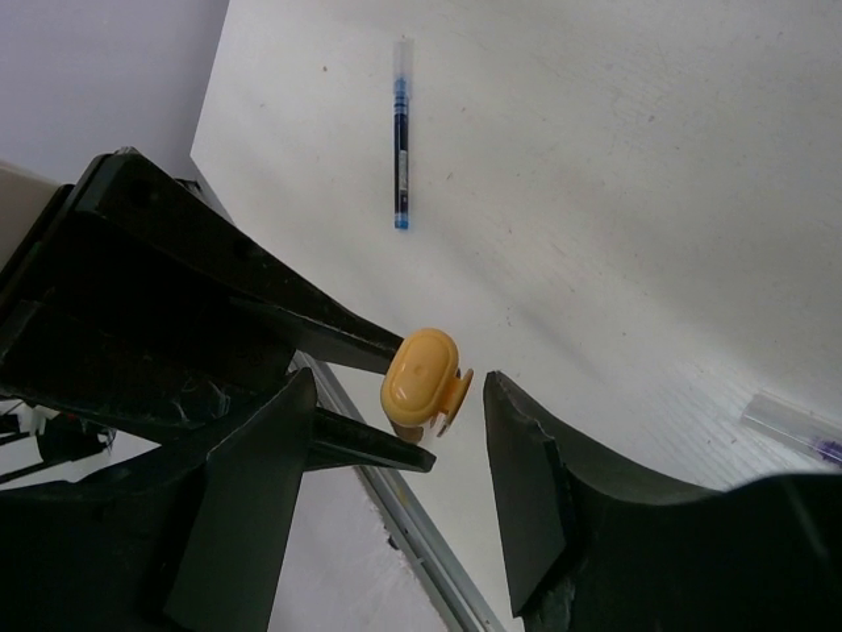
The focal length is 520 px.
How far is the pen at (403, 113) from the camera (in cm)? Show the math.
True size ≈ 14.6 cm
Endpoints: (403, 40), (403, 229)
Size in the image = 229 - 40 = 189 px
Depth = focal length * true size / size in the image = 520 * 14.6 / 189 = 40.2 cm
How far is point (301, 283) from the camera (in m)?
0.17
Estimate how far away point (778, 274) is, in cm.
22.0
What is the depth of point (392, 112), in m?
0.40
